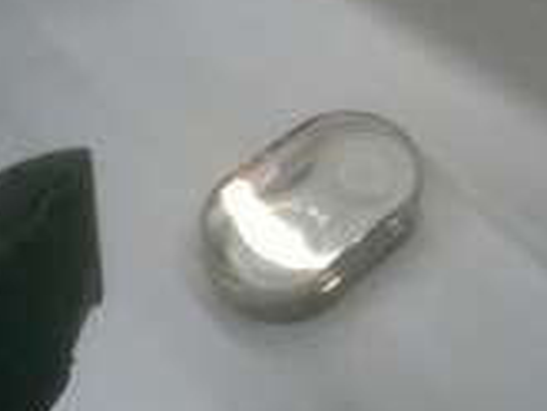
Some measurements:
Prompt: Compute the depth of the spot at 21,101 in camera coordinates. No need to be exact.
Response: ~24 cm.

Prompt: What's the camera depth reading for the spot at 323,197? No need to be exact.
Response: ~18 cm.

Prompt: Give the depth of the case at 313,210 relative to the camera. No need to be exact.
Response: ~18 cm.

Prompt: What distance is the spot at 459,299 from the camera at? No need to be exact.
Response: ~18 cm.

